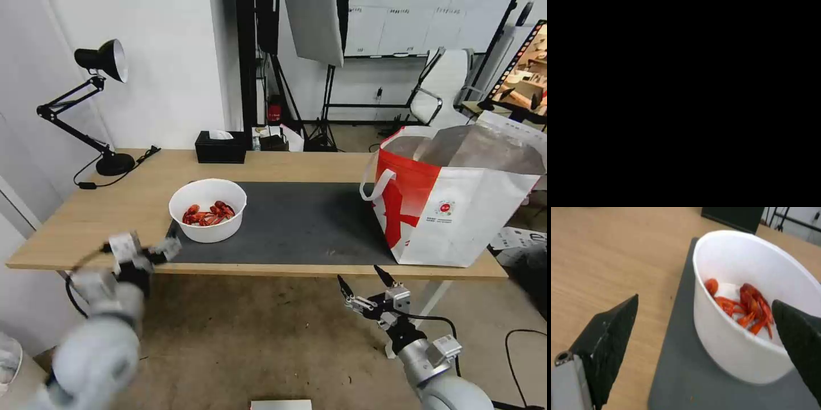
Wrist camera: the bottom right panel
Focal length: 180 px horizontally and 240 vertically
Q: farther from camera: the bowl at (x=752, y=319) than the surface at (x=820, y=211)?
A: nope
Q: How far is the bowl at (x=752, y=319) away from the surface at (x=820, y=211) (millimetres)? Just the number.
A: 3179
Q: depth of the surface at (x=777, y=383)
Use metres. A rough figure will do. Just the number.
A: 0.28
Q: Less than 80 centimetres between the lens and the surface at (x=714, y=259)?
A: yep
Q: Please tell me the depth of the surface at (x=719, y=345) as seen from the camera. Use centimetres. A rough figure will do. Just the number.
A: 25
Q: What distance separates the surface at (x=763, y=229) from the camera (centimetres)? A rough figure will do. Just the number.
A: 66
